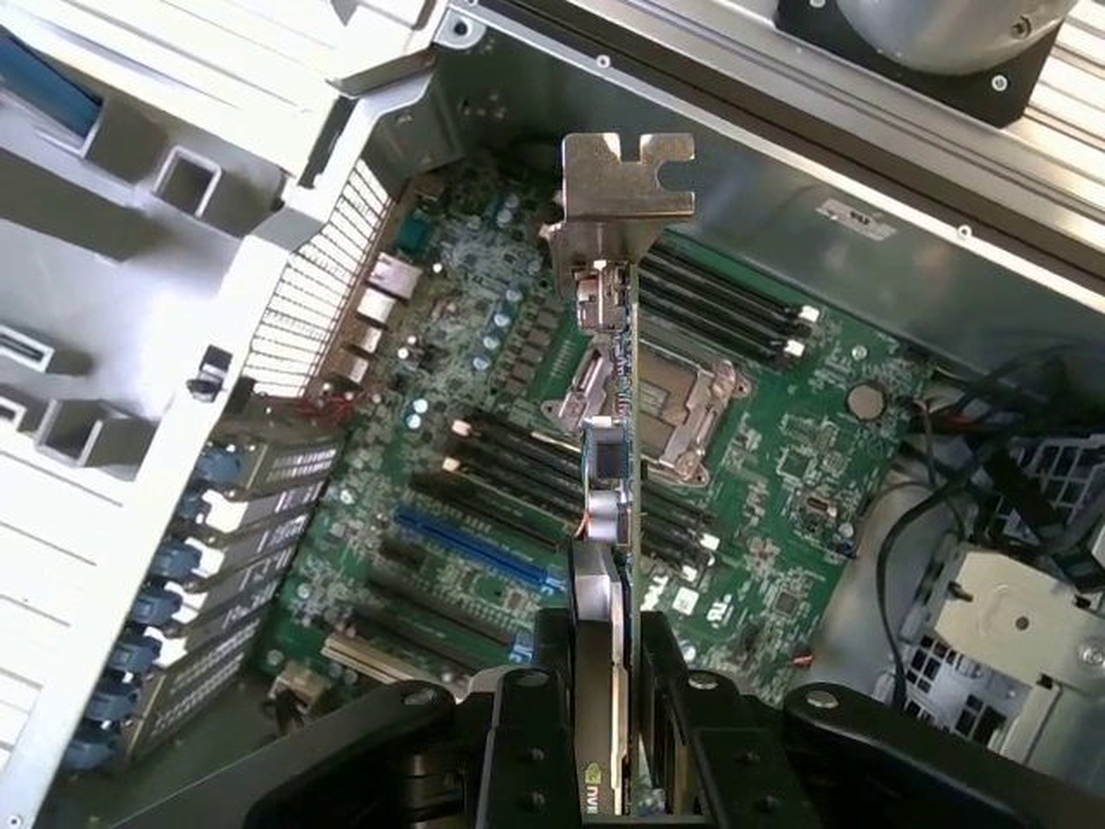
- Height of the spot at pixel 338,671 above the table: 0.8 inches
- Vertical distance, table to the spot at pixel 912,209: 6.3 inches
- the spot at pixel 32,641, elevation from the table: 0.0 inches
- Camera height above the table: 15.6 inches
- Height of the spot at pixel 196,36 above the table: 0.0 inches
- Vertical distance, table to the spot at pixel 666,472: 0.7 inches
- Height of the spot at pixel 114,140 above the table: 1.2 inches
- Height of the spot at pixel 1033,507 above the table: 2.0 inches
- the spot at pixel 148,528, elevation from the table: 6.4 inches
